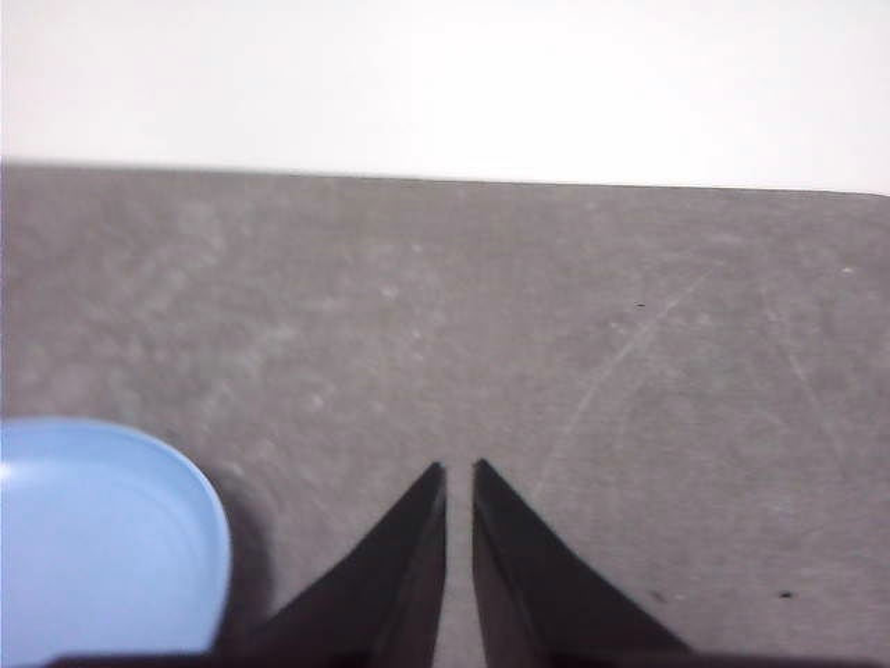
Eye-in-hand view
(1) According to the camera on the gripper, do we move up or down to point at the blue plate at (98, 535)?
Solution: down
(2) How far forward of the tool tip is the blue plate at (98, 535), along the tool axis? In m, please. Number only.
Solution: 0.111
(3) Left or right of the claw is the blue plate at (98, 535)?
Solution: left
